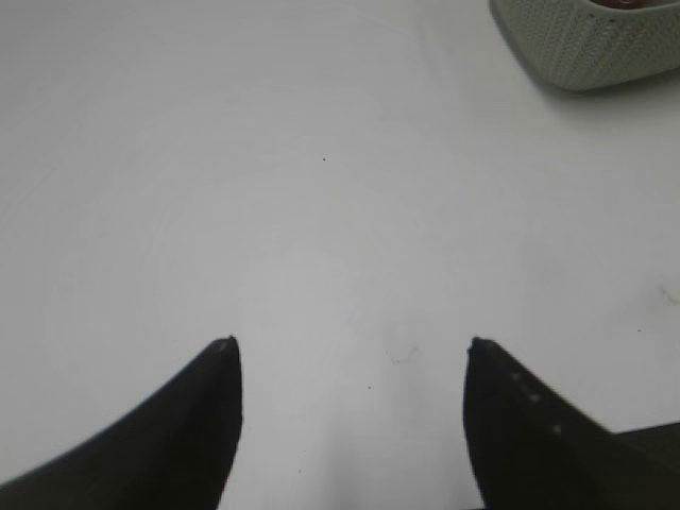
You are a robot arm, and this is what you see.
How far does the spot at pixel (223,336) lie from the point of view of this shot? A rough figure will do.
31 cm

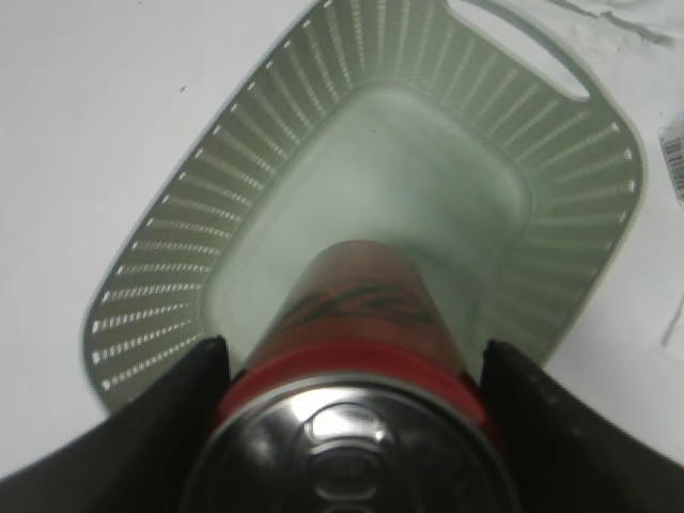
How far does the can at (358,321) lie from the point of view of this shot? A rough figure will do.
10 cm

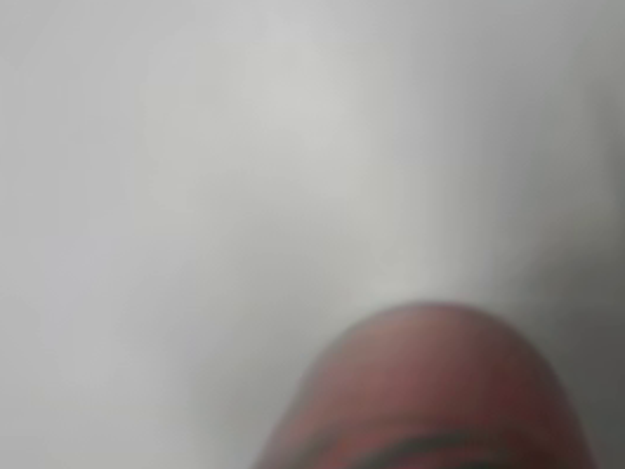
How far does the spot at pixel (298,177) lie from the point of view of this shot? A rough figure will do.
23 cm

